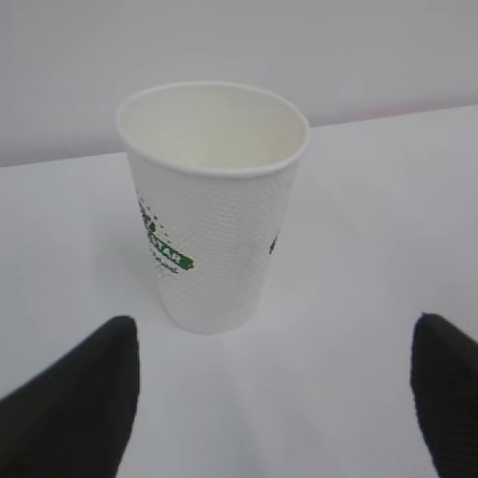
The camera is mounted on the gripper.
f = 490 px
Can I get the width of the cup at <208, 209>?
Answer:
~7.2 cm
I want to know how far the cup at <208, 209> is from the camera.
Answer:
~20.3 cm
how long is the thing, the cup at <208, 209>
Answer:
~12.1 cm
